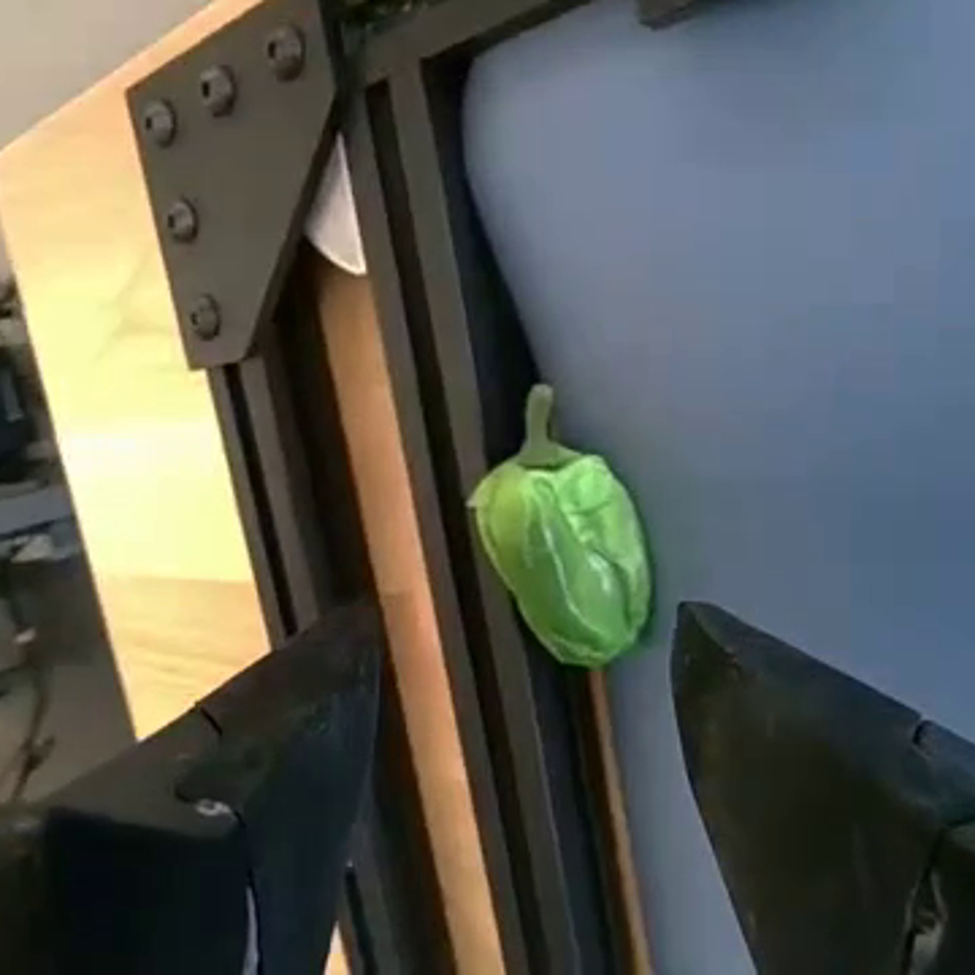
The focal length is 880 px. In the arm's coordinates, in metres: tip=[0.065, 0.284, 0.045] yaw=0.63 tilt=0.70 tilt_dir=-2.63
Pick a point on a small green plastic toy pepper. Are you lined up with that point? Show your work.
Small green plastic toy pepper: at (561, 553)
Spot straight below the gripper: (645, 569)
Offset right in the image ≈ -0.010 m
Offset up in the image ≈ 0.002 m
Image right, in the arm's axes = (cos(yaw), sin(yaw)) = (cos(0.63), sin(0.63)) = (0.808, 0.589)
Image up, in the arm's axes = (-sin(yaw), cos(yaw)) = (-0.589, 0.808)
Move = offset right * image right + offset up * image up = -0.010 * (0.808, 0.589) + 0.002 * (-0.589, 0.808) = (-0.009, -0.004) m
New position = tip + move = (0.065, 0.284) + (-0.009, -0.004) = (0.056, 0.280) m
Length of the move = sqrt((-0.009)^2 + (-0.004)^2) = 0.010 m
Lined up (within 0.02 m)? 0.010 < 0.02, so yes
